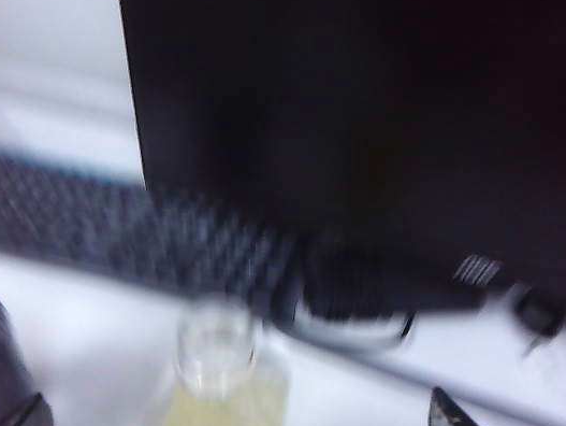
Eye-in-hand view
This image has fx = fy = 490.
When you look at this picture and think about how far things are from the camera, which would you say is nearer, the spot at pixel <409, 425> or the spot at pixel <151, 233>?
spot at pixel <409, 425>
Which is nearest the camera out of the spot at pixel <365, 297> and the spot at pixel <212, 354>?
spot at pixel <212, 354>
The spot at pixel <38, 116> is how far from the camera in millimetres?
546
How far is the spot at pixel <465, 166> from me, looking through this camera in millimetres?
300
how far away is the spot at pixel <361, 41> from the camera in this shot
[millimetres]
279
